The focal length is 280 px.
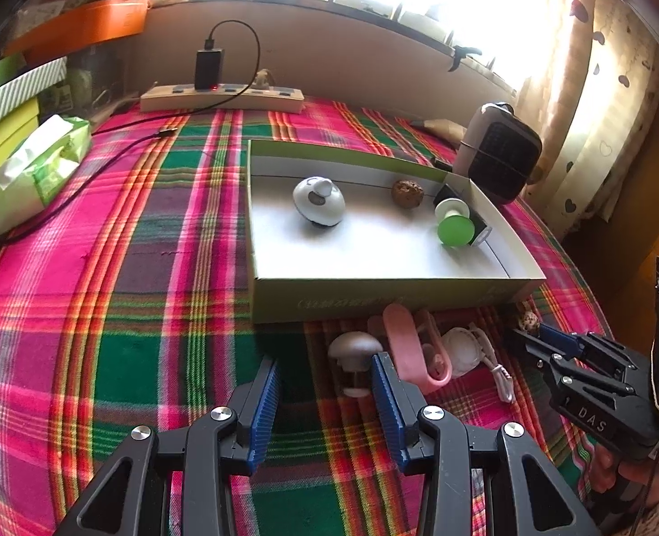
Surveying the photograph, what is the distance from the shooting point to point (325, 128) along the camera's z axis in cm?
35.1

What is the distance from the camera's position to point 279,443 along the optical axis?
102 mm

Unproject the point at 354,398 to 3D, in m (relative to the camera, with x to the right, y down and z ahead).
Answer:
(0.013, 0.064, 0.125)

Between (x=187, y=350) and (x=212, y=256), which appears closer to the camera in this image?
(x=187, y=350)

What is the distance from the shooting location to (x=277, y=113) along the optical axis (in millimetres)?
353

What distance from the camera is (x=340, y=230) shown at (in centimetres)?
20.3

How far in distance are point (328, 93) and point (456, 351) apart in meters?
0.554

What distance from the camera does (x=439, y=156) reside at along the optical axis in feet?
1.378

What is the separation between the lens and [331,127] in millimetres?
364

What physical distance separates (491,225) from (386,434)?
249 mm

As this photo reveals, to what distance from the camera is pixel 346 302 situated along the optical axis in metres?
0.135

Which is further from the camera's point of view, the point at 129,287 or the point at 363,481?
the point at 129,287

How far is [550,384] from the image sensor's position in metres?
0.118

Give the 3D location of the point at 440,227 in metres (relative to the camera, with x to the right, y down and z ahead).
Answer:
(0.093, -0.035, 0.220)

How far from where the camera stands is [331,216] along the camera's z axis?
19.5 centimetres

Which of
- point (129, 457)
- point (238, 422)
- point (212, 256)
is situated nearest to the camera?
point (129, 457)

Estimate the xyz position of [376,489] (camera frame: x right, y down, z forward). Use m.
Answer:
(0.022, 0.100, 0.095)

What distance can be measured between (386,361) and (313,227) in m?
0.116

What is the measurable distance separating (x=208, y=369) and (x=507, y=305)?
23.1 centimetres

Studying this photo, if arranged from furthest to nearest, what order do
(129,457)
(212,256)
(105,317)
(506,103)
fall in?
(506,103) > (212,256) > (105,317) > (129,457)

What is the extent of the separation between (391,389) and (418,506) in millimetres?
74

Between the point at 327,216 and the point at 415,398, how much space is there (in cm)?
13.9

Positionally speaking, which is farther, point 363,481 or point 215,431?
point 363,481
